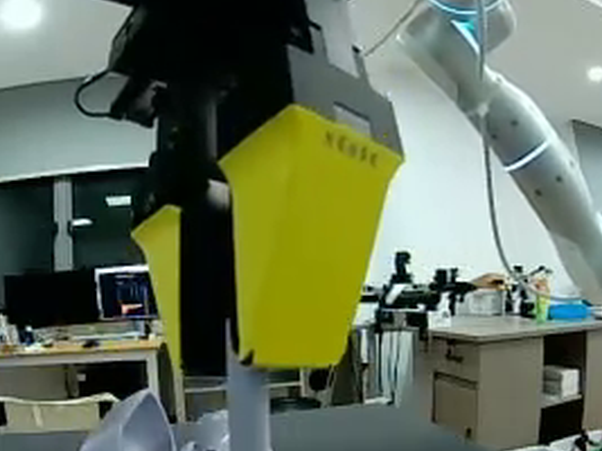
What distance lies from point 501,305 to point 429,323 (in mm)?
713

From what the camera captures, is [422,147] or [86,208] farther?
[422,147]

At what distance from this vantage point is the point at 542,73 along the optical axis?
9.855 feet

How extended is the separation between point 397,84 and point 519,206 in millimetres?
1253

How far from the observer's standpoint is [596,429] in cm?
180.9

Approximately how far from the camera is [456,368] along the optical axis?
1835 mm

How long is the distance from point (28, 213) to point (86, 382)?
1253 mm

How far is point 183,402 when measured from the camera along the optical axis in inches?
88.75

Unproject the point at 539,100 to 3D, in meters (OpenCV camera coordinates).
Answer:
(1.946, -1.093, 3.440)

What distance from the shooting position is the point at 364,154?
7.9cm

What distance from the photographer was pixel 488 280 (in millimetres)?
2602

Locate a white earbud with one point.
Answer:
(253,420)

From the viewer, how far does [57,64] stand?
2.58m

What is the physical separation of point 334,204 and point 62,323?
105.57 inches

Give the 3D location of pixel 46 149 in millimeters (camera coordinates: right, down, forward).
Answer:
(-1611, -560, 2756)

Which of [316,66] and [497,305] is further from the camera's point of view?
[497,305]

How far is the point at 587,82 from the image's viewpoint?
302.0 centimetres

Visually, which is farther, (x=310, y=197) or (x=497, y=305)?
(x=497, y=305)
